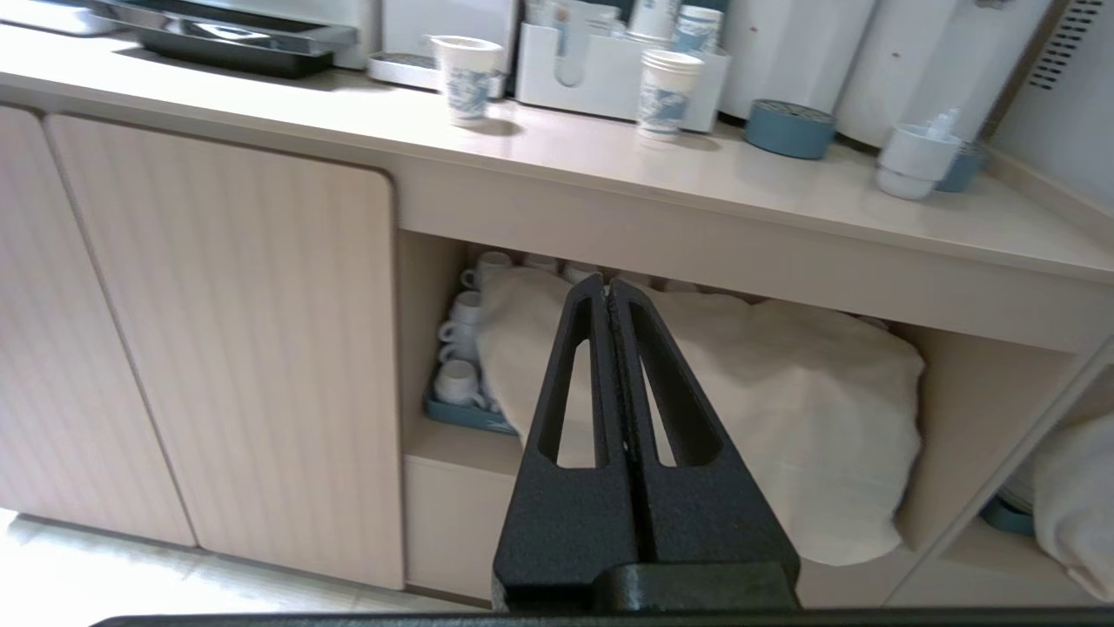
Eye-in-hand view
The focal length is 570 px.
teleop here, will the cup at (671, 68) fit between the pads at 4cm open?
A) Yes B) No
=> B
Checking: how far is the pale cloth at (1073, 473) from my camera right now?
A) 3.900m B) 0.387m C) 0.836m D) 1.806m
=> C
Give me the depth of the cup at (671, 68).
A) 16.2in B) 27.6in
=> B
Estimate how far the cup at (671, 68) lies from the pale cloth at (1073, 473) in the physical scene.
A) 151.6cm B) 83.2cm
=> B
